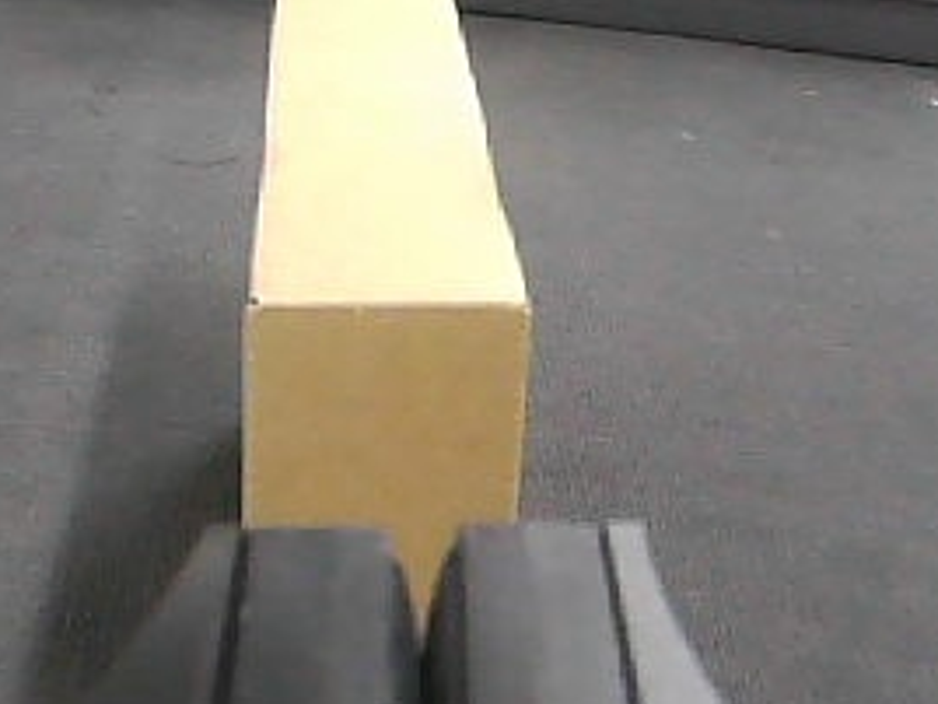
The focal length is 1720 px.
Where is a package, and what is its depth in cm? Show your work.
Location: (379, 239)
Edges: (251, 294), (531, 305)
Apparent size = √((531 − 251)² + (305 − 294)²) = 280 px
Actual size ≈ 5.3 cm
Distance = focal length × actual size / apparent size = 1720 × 5.3 / 280 = 32.6 cm
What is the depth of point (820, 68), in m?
1.00
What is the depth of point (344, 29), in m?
0.48
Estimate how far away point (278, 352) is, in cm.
32.6
